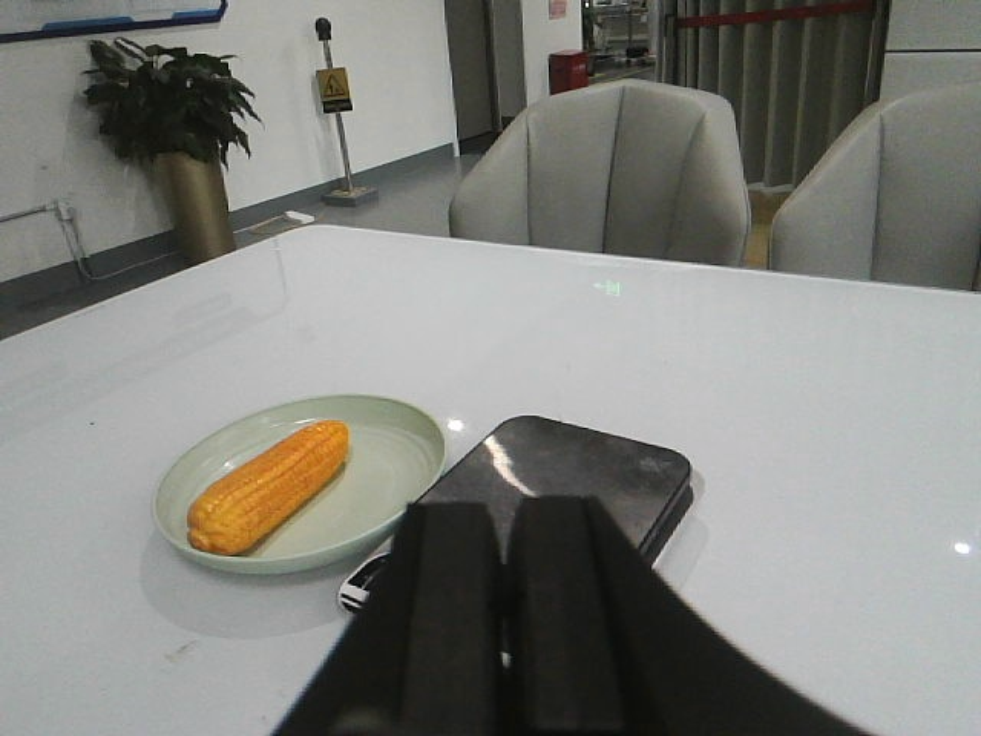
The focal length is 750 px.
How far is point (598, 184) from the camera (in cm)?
125.3
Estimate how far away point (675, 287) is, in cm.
83.7
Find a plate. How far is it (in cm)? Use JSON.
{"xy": [396, 456], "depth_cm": 55.6}
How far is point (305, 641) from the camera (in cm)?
41.2
